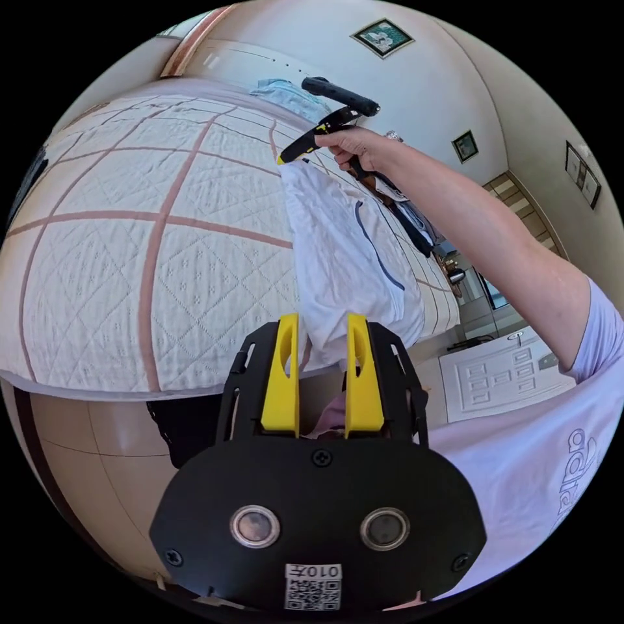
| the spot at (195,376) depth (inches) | 6.6 |
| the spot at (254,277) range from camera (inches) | 7.8 |
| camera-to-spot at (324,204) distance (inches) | 13.7 |
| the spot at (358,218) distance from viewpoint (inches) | 16.4 |
